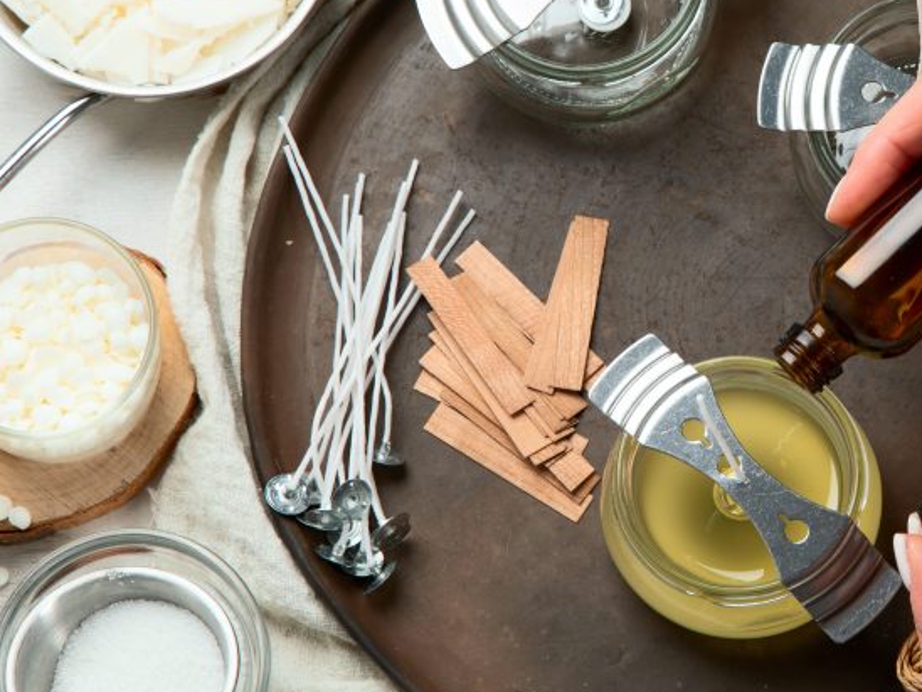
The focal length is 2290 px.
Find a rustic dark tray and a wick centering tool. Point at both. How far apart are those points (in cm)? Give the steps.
Rustic dark tray: pixel (734, 292), depth ≈ 73.9 cm
Wick centering tool: pixel (768, 500), depth ≈ 68.4 cm
Offset in the image plane ≈ 6.4 cm
Depth offset = 73.9 − 68.4 = 5.5 cm
Distance = √(offset in the image plane² + depth offset²) = √(6.4² + 5.5²) = 8.4 cm
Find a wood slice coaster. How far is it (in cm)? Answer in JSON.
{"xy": [51, 480], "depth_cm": 75.3}
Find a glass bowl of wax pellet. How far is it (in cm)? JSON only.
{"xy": [128, 669], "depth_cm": 74.3}
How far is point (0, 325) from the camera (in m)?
0.745
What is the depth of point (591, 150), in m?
0.748
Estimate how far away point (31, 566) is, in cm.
76.5
